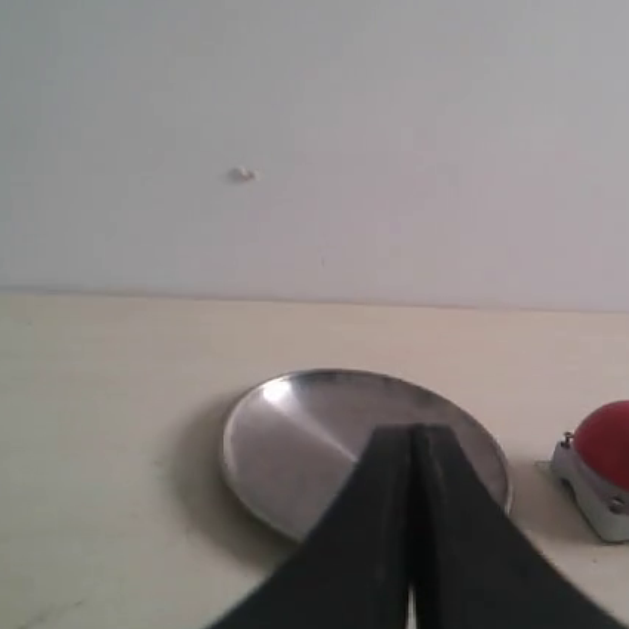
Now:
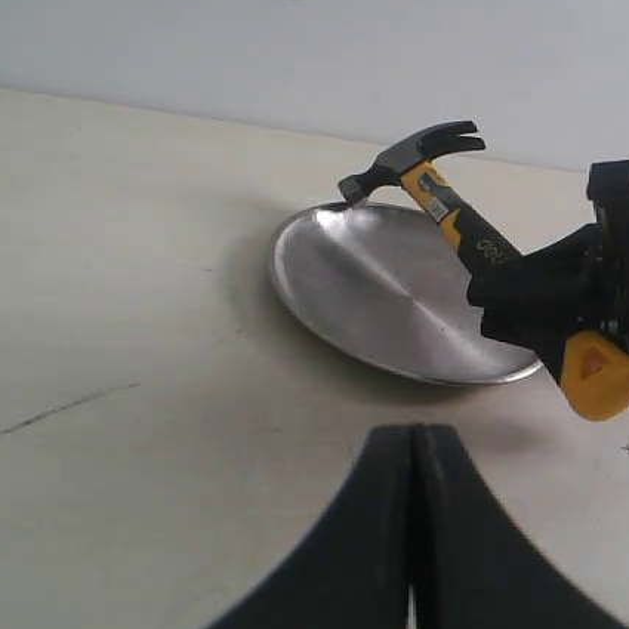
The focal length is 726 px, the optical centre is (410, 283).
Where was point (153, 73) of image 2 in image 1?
[102, 260]
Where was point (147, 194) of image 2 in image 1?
[95, 387]
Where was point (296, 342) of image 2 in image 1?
[247, 534]
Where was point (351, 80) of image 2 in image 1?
[296, 248]
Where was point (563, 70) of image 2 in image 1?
[496, 220]
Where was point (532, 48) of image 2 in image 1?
[464, 203]
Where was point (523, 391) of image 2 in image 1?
hidden
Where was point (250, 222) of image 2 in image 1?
[200, 404]
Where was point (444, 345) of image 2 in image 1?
hidden
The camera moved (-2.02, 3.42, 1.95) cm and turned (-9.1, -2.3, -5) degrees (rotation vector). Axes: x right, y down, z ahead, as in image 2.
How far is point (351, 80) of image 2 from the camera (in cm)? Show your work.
In image 1: (296, 248)
Lens distortion: small
Corrected for the turn = (296, 248) rotated by (9.1, 2.3, 5) degrees = (332, 122)
Shift in y = 122 - 80 = 42 px
Pixels from centre = 122 - 283 = -161 px
Depth = (focal length × move down - pixels from centre × move ahead) / shift = (726 × 3.42 - (-161) × 1.95) / 42 = (2482.92 - (-313.95)) / 42 = 2796.87 / 42 = 66.6 cm
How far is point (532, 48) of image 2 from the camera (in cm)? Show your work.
In image 1: (464, 203)
Lens distortion: small
Corrected for the turn = (464, 203) rotated by (9.1, 2.3, 5) degrees = (508, 89)
Shift in y = 89 - 48 = 41 px
Pixels from centre = 89 - 283 = -194 px
Depth = (focal length × move down - pixels from centre × move ahead) / shift = (726 × 3.42 - (-194) × 1.95) / 41 = (2482.92 - (-378.3)) / 41 = 2861.22 / 41 = 69.8 cm
